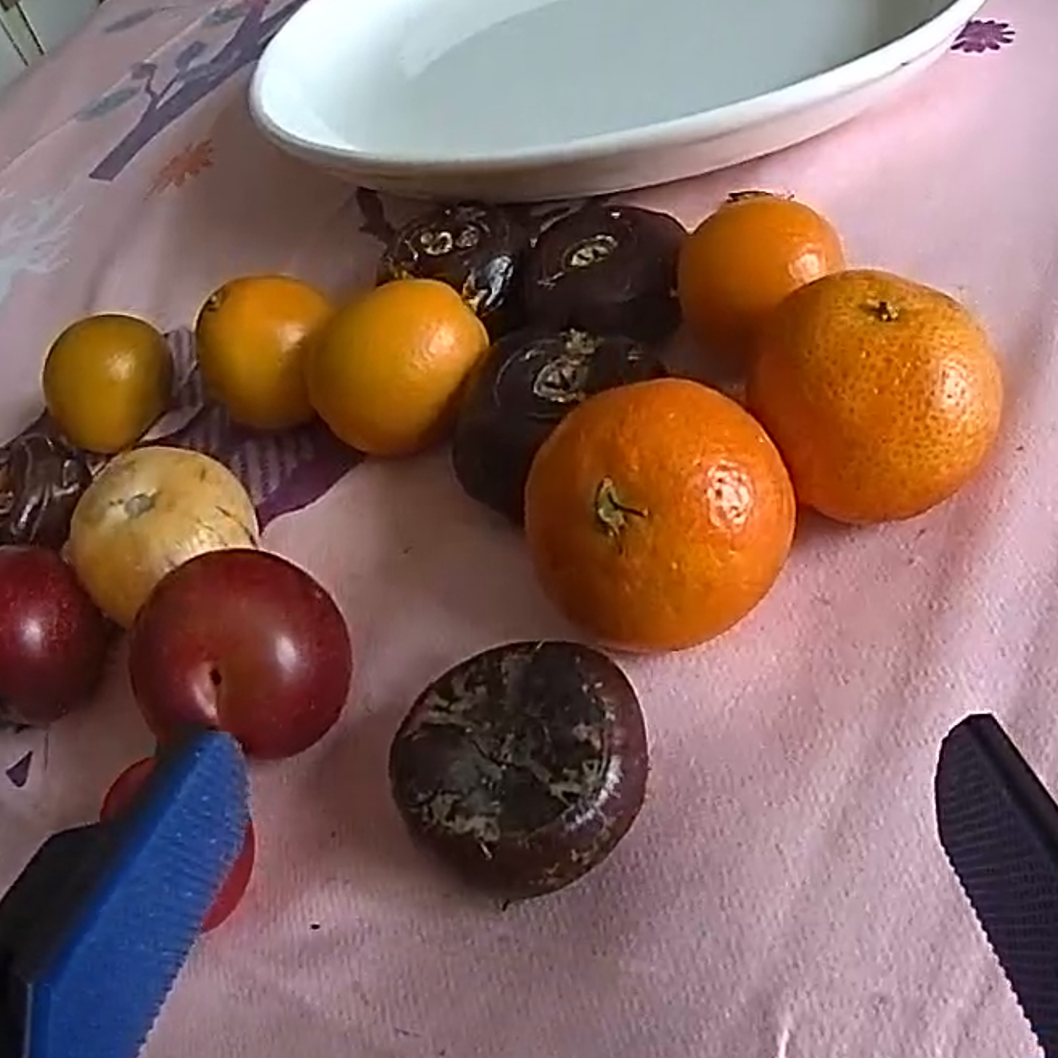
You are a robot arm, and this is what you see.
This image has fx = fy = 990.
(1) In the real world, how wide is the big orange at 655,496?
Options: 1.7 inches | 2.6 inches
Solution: 1.7 inches
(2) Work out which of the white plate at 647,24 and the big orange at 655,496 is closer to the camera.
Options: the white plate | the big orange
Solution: the big orange
